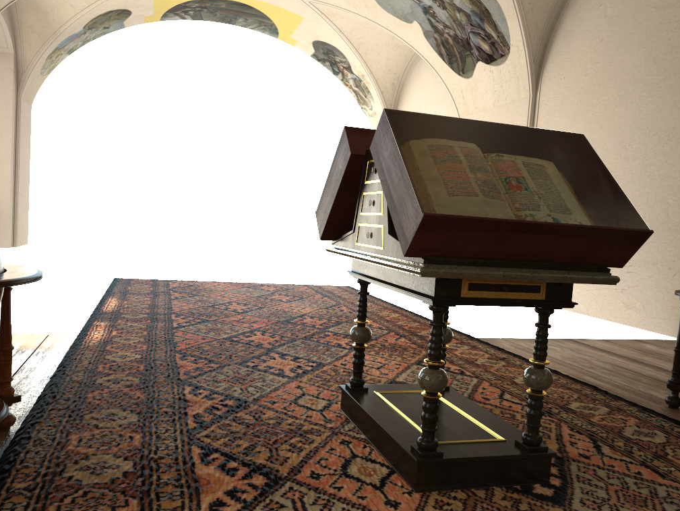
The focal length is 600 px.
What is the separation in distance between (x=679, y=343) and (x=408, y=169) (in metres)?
3.50

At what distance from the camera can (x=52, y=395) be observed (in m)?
4.13

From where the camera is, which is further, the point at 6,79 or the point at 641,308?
the point at 6,79

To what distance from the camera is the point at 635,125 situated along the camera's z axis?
9.75m

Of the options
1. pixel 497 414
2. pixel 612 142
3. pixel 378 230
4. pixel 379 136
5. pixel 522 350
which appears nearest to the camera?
pixel 379 136

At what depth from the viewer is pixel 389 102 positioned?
63.9 feet

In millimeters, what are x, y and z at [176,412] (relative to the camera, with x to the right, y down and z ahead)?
(-1094, 1049, 3966)

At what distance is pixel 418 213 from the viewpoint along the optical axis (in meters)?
2.65

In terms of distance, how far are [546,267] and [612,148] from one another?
8.29 meters

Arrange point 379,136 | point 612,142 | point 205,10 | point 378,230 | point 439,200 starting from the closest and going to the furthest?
point 439,200 → point 379,136 → point 378,230 → point 612,142 → point 205,10

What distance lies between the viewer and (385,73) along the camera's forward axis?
61.8 ft

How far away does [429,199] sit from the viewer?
2.69 m

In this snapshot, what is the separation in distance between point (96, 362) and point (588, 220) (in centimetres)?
410

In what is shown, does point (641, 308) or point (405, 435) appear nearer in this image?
point (405, 435)

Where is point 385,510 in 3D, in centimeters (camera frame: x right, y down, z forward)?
(21, 120, 280)

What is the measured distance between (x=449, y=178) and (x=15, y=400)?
2.82 m

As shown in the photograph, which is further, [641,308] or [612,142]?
[612,142]

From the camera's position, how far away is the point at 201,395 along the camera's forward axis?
4.38 m

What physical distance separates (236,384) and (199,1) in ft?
51.7

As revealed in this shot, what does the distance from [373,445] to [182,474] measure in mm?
1158

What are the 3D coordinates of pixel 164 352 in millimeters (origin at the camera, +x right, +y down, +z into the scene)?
(-1657, 915, 5607)

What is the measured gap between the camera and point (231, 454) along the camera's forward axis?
10.9 ft

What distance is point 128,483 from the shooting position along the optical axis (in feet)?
9.51
